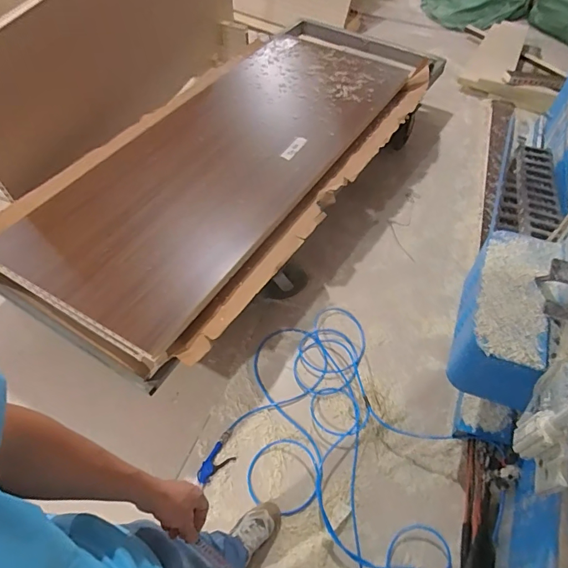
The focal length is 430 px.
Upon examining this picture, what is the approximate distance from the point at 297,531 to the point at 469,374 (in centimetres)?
75.5

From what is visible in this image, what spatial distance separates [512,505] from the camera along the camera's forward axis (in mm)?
1118

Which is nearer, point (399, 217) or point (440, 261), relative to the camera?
point (440, 261)

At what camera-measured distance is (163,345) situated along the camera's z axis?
1271mm

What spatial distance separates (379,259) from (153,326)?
1.10m

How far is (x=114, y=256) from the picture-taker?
1464mm

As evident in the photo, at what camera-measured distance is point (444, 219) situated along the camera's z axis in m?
2.09

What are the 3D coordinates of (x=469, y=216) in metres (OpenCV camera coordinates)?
(0.905, -0.328, 2.093)

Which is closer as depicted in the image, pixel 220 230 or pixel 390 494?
pixel 390 494

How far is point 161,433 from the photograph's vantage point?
1485 millimetres

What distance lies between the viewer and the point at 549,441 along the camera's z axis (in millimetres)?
689

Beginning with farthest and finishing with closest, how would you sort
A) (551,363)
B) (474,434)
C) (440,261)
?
(440,261) → (474,434) → (551,363)

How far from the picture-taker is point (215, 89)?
2.07 meters

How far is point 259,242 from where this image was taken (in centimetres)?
152.0

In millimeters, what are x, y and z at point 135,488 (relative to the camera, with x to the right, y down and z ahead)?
(-197, 271, 552)

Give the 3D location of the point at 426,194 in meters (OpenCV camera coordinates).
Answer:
(0.744, -0.464, 2.239)

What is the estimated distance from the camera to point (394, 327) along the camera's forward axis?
1744mm

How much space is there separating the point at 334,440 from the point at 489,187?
1.55m

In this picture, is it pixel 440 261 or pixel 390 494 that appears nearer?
pixel 390 494

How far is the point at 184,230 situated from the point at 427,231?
1.17m

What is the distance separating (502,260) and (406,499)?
80.8cm

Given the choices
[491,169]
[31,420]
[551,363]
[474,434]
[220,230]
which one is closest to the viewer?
[31,420]

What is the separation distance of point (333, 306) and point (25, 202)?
1249 millimetres
